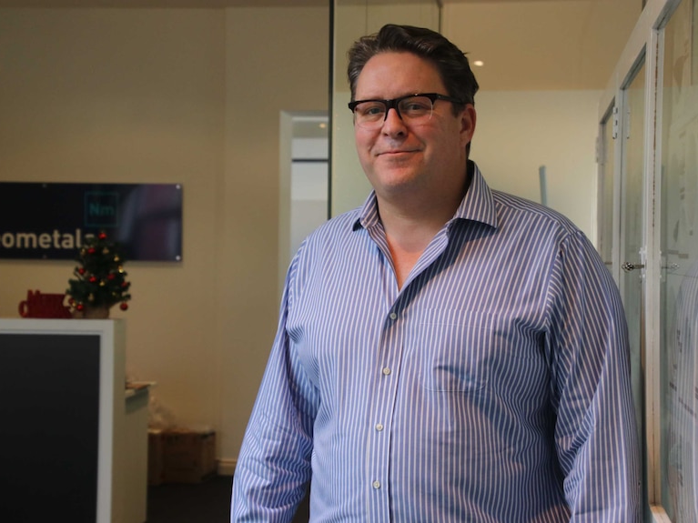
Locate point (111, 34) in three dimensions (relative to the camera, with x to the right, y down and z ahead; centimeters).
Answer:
(-157, -150, 609)

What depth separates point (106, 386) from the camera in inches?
153

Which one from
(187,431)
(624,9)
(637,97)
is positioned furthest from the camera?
(187,431)

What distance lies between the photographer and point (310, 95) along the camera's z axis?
19.5 ft

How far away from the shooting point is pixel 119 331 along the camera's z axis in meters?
4.04

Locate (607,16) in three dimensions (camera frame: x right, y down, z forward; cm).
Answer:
(77, -73, 278)

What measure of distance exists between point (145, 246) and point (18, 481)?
248 centimetres

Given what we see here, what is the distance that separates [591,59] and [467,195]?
5.02 feet

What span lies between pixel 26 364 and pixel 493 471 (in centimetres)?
289

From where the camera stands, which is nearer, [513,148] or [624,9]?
[624,9]

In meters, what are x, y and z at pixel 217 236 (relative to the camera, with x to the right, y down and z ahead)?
(-0.86, -0.17, 6.09)

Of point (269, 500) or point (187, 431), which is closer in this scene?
point (269, 500)

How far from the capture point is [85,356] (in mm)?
3940

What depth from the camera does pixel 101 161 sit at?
20.2 ft

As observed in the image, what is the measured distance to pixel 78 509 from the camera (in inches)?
152

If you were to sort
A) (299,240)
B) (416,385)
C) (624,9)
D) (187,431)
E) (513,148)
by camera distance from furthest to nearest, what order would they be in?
1. (299,240)
2. (187,431)
3. (513,148)
4. (624,9)
5. (416,385)

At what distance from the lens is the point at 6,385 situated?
3.90m

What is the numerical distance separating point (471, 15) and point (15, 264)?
4.19 meters

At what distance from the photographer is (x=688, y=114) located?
134cm

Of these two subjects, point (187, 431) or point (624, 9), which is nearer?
point (624, 9)

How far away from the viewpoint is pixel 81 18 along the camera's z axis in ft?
20.0

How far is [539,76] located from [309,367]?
173cm

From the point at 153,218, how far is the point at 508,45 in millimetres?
3537
